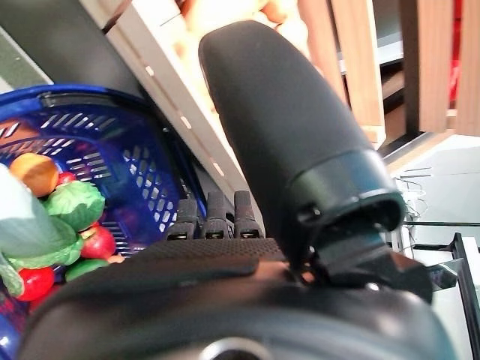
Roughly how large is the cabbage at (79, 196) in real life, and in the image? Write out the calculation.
Real span ≈ 8.0 cm
Opposite edges: (65, 221), (88, 183)
Apparent span = √((88 - 65)² + (221 - 183)²) = 44 px
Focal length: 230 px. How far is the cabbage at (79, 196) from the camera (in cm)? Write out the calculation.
Distance = focal length × real span / apparent span = 230 × 8.0 / 44 = 41.8 cm
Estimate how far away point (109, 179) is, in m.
0.47
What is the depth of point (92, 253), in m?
0.47
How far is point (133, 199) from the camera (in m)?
0.47
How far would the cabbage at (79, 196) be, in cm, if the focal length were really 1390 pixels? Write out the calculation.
Distance = focal length × real span / apparent span = 1390 × 8.0 / 44 = 252.7 cm
